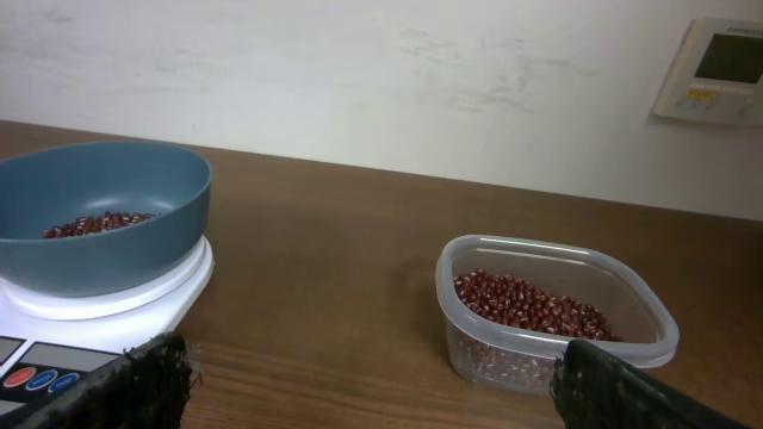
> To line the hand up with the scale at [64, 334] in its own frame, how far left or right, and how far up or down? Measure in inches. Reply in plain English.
Go 8.6 inches left and 4.6 inches down.
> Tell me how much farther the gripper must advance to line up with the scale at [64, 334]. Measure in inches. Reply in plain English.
Approximately 5.3 inches.
